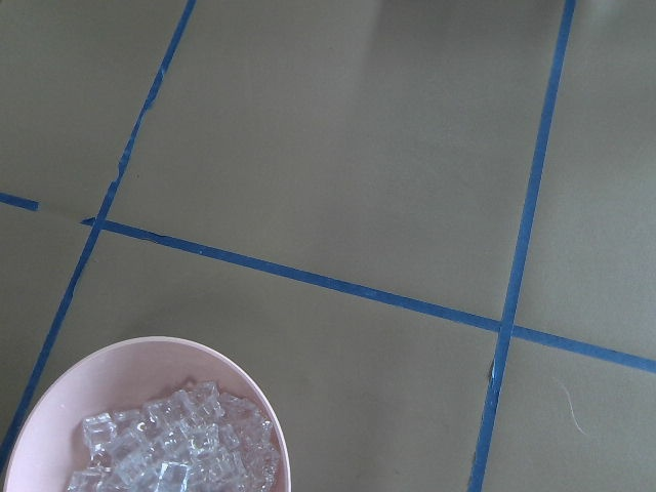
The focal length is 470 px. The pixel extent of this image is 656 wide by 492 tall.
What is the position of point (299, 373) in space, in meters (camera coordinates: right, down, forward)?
(-0.026, 0.115, 0.420)

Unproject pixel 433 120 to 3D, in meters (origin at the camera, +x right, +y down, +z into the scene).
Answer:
(0.103, -0.123, 0.469)

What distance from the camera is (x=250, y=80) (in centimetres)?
50.2

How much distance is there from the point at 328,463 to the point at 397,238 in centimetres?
20.6

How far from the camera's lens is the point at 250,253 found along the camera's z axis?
0.453 metres

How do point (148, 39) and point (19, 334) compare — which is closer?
point (19, 334)

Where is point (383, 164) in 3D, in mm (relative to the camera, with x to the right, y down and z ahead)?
(53, -78, 463)

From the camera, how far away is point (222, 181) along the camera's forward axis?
1.560 ft

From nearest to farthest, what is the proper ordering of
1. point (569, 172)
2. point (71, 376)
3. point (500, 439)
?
point (71, 376) < point (500, 439) < point (569, 172)

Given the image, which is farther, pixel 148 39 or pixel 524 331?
pixel 148 39

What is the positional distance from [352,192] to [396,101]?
105 mm

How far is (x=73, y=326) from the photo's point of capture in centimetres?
45.2

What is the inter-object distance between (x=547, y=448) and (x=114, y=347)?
0.350 metres

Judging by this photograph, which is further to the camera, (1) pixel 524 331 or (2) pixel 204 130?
(2) pixel 204 130

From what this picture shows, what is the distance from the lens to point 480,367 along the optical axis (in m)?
0.407

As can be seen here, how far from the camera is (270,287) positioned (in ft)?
1.453

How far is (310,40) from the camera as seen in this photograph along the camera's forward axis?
0.507m

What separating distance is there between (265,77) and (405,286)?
0.264m

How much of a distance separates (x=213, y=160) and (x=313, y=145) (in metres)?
0.103

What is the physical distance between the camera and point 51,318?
45.7 cm

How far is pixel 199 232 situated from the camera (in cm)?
46.4

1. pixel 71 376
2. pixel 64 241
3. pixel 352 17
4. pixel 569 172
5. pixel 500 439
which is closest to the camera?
pixel 71 376

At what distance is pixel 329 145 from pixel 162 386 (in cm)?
27.2
